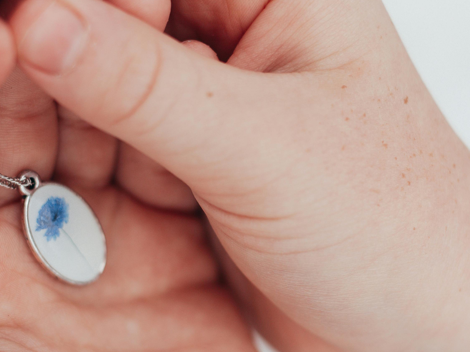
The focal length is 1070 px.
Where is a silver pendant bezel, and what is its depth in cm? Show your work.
Location: (32, 242)
Edge pixels: (24, 171), (88, 285)
Size in the image = √((88 − 24)² + (285 − 171)²) = 131 px
Real size ≈ 2.6 cm
Distance from the camera = focal length × real size / size in the image = 1070 × 2.6 / 131 = 21.2 cm
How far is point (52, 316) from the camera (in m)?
0.209
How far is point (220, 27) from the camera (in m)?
0.225
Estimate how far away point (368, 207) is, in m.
0.200
